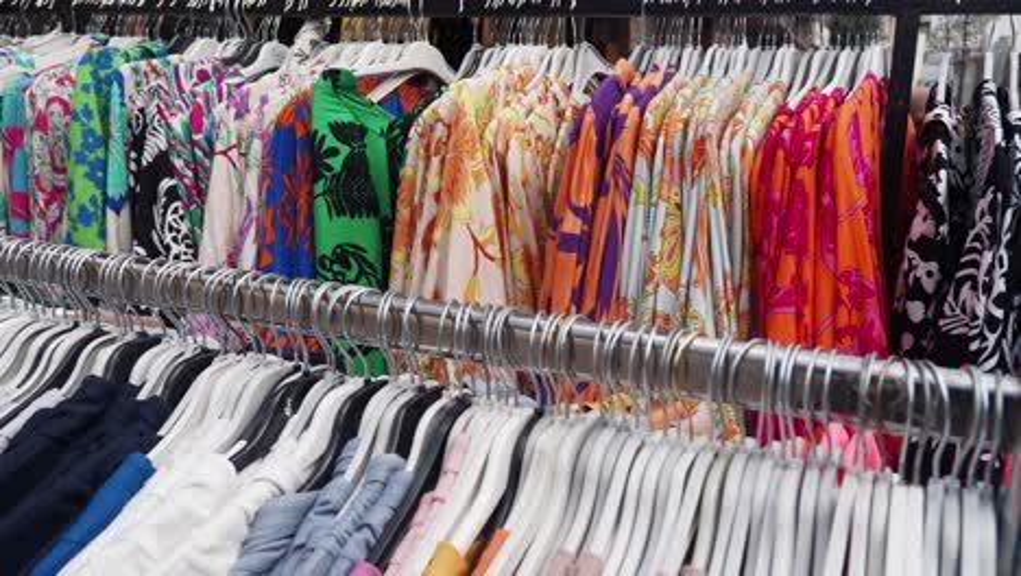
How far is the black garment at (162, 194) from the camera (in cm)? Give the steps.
Edge pixels: (156, 108), (165, 258)
True size ≈ 21.3 cm
Size in pixels = sqrt((165 - 156)^2 + (258 - 108)^2) = 150 px
Focal length ≈ 890 px
Distance from the camera = focal length * true size / size in pixels = 890 * 21.3 / 150 = 126.4 cm
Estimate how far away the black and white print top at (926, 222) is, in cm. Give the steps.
Edge pixels: (948, 90), (909, 357)
True size ≈ 28.8 cm
Size in pixels = sqrt((948 - 909)^2 + (357 - 90)^2) = 270 px
Distance from the camera = focal length * true size / size in pixels = 890 * 28.8 / 270 = 94.9 cm
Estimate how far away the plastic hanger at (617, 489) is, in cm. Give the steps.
Edge pixels: (629, 432), (600, 561)
True size ≈ 8.1 cm
Size in pixels = sqrt((629 - 600)^2 + (561 - 432)^2) = 132 px
Distance from the camera = focal length * true size / size in pixels = 890 * 8.1 / 132 = 54.6 cm
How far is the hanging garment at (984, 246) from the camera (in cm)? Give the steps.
Edge pixels: (995, 84), (942, 365)
True size ≈ 29.1 cm
Size in pixels = sqrt((995 - 942)^2 + (365 - 84)^2) = 286 px
Distance from the camera = focal length * true size / size in pixels = 890 * 29.1 / 286 = 90.6 cm
